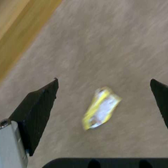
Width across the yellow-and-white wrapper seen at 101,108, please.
around 6.3 cm
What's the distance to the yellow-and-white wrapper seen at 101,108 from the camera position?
around 31.4 cm
